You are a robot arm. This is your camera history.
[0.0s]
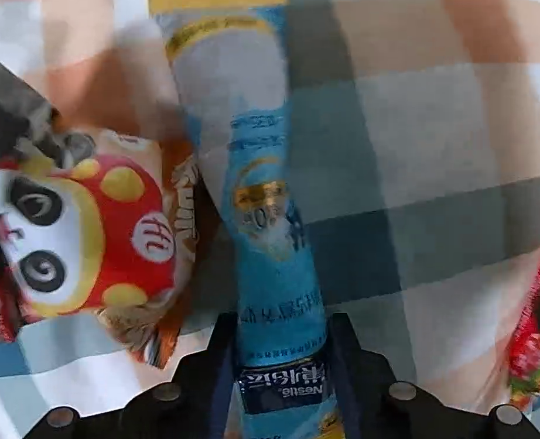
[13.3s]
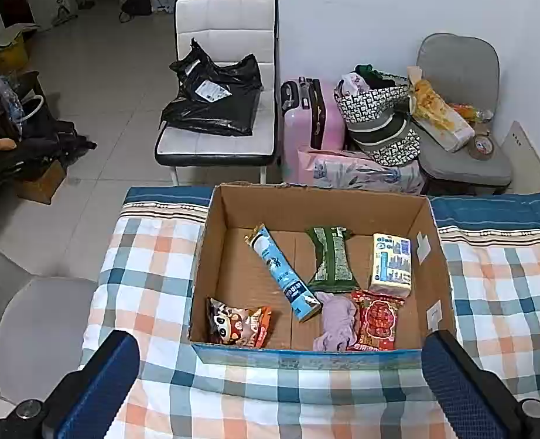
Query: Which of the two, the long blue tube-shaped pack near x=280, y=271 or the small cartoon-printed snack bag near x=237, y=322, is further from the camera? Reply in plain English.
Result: Probably the long blue tube-shaped pack.
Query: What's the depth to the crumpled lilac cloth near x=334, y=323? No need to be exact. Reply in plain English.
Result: I'd estimate 18 in.
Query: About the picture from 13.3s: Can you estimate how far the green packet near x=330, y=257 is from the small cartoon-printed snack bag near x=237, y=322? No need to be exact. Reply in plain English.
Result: My estimate is 7 in.
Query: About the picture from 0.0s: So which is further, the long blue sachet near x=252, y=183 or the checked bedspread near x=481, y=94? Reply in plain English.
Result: I think the checked bedspread.
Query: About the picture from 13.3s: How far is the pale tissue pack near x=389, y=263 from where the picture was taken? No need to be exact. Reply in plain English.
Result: Roughly 20 in from the viewpoint.
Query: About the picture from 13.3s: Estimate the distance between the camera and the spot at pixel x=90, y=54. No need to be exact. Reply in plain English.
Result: Its depth is about 104 in.
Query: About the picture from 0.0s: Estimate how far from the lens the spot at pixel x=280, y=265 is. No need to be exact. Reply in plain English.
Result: It's about 4 in away.
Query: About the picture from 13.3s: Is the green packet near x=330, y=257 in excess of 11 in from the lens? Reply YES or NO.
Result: YES
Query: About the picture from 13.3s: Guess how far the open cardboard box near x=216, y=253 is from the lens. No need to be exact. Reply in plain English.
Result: Its depth is about 21 in.
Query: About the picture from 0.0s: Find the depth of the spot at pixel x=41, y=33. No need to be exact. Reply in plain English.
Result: I'd estimate 4 in.
